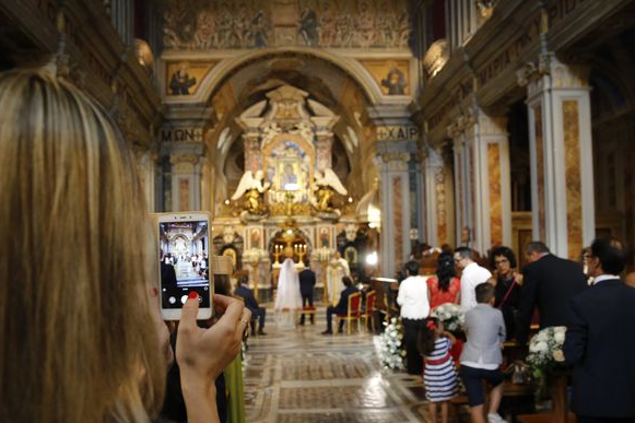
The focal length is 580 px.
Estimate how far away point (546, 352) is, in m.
3.88
